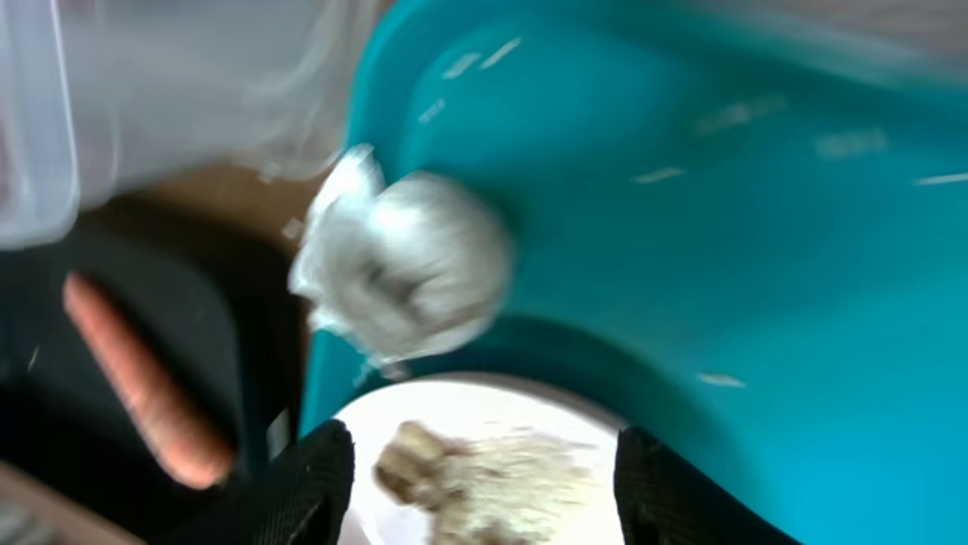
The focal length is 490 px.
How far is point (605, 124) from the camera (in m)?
0.14
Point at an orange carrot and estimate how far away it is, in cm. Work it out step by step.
Location: (192, 453)
Opposite edges: (63, 297), (217, 482)
Apparent span = √((217 − 63)² + (482 − 297)²) = 241 px
True span ≈ 12.7 cm
Distance = focal length × true span ÷ apparent span = 490 × 12.7 ÷ 241 = 25.8 cm
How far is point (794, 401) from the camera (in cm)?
15.1
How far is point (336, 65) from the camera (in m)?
0.17
